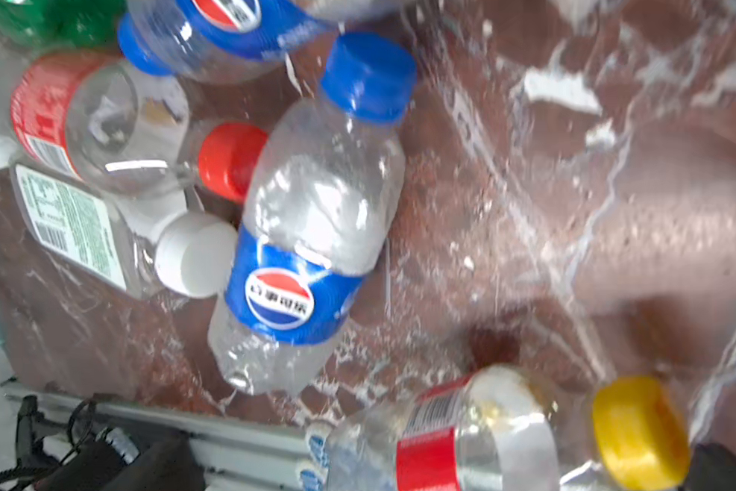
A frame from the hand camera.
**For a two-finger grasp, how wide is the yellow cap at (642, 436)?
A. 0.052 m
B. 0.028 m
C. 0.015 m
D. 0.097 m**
B.

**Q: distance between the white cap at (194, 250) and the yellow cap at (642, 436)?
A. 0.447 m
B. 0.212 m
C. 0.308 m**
B.

